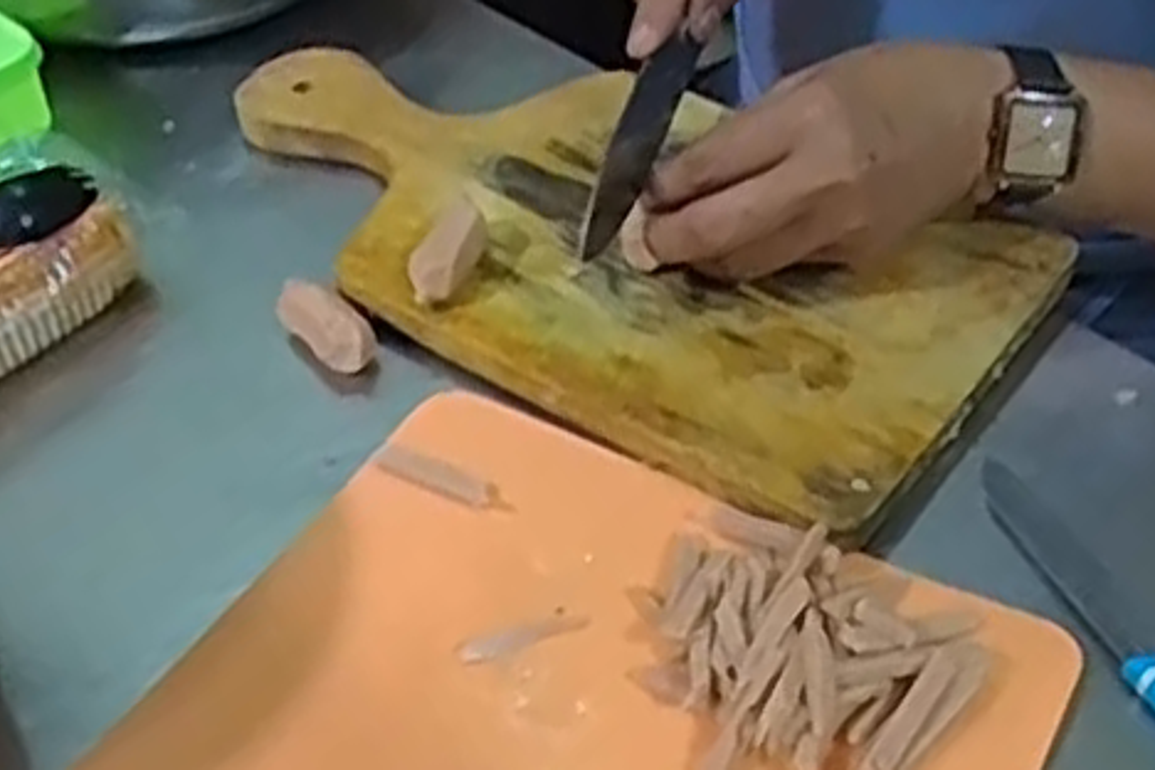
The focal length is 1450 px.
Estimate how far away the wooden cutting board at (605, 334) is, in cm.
57.2
